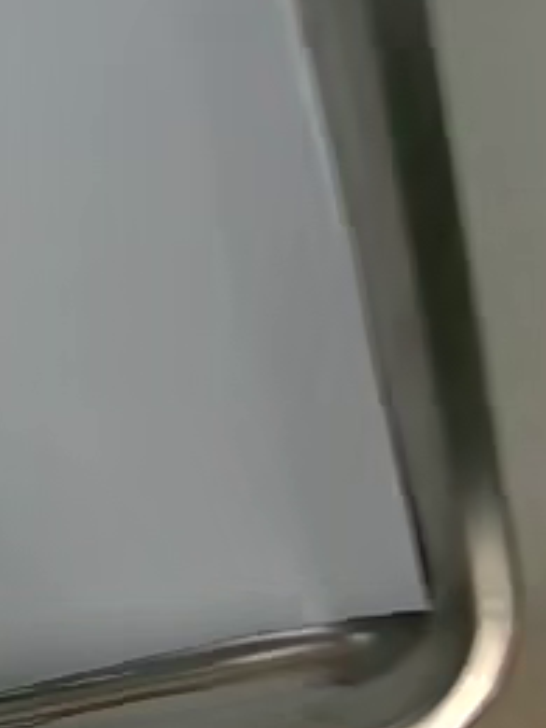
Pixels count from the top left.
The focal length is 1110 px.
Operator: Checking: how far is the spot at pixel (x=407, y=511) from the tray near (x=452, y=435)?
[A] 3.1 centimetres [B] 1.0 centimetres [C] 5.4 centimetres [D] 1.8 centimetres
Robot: A
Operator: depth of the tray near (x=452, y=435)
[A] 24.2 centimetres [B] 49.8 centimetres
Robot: A
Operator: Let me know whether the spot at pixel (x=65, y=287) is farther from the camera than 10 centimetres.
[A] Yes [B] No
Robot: A
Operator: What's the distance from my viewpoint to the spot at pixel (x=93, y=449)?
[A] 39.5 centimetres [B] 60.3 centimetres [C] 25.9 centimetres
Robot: C
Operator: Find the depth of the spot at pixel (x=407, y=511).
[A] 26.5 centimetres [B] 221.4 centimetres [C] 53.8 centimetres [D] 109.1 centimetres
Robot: A
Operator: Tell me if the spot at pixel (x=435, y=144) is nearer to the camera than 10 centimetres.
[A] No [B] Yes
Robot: A
